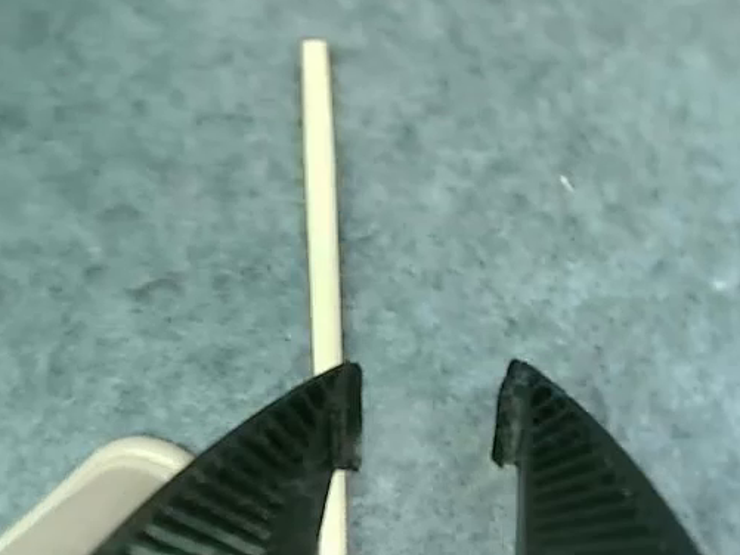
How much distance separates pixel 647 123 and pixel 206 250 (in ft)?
0.295

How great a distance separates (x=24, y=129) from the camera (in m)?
0.144

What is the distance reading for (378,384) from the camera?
0.139m

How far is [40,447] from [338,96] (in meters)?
0.110

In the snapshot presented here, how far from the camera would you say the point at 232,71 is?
0.130m

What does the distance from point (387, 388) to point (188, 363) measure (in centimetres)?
4.5

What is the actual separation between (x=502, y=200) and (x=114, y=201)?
81 mm

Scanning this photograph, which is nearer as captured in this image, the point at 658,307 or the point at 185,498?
the point at 185,498

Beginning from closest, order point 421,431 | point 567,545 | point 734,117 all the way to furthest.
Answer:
point 567,545
point 734,117
point 421,431

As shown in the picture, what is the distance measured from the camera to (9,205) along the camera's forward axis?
14.9 cm

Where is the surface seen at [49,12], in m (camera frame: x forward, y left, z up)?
(0.136, 0.064, 0.053)

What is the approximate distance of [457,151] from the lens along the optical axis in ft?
0.406

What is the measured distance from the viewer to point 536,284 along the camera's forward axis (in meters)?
0.126

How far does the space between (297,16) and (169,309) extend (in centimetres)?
6.7

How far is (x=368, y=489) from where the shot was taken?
0.478 ft

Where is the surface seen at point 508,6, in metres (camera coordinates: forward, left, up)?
(0.116, -0.025, 0.048)

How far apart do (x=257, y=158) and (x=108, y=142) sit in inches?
1.28

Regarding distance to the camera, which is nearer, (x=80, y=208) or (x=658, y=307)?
(x=658, y=307)

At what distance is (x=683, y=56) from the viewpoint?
4.37 inches

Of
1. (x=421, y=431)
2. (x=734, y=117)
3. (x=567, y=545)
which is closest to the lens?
(x=567, y=545)

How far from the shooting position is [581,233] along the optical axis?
0.122 meters

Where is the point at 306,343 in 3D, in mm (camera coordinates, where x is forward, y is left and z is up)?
(141, 13, -14)

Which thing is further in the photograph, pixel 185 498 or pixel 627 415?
pixel 627 415
